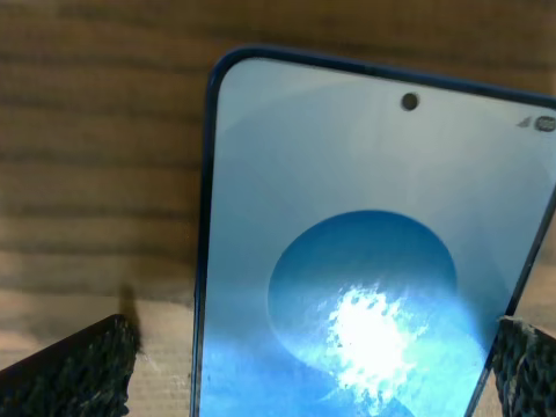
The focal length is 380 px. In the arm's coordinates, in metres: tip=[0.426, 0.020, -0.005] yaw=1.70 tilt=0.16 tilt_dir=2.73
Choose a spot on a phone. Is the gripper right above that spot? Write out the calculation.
Phone: pixel (386, 169)
Going straight down, the gripper lands at: (316, 336)
Error right in the picture ≈ 0.016 m
Error up in the picture ≈ 0.043 m
Picture right, in the arm's axes = (cos(yaw), sin(yaw)) = (cos(1.70), sin(1.70)) = (-0.129, 0.992)
Picture up, in the arm's axes = (-sin(yaw), cos(yaw)) = (-0.992, -0.129)
Move = error right · picture right + error up · picture up = 0.016 · (-0.129, 0.992) + 0.043 · (-0.992, -0.129) = (-0.045, 0.010) m
Target = tip + move = (0.426, 0.020) + (-0.045, 0.010) = (0.381, 0.030) m
Distance to move = √((-0.045)² + 0.010²) = 0.046 m
Lined up (within 0.02 m)? 0.046 ≥ 0.02, so no
